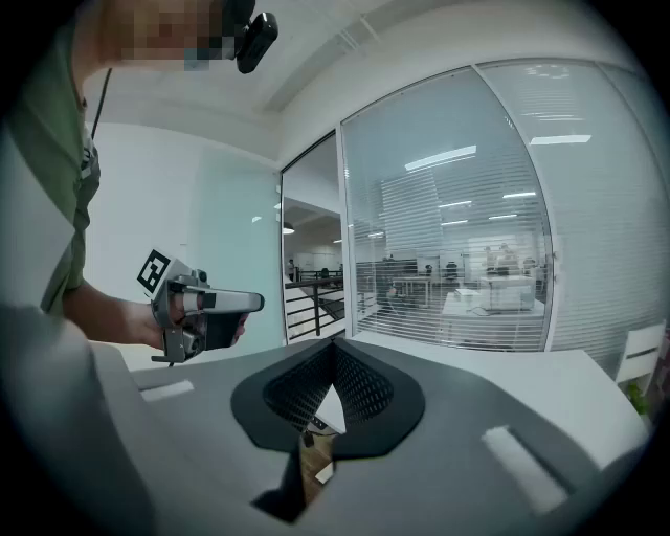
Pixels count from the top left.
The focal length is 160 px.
which of the point at [396, 333] and the point at [446, 286] does the camera see from farther away
point at [396, 333]
For this image, determine the depth of the point at [450, 232]. Report lengths in meters. No need to be exact. Number only.
0.69
In terms of depth, which comes first from the camera: the point at [314, 200] or the point at [316, 233]?
point at [314, 200]
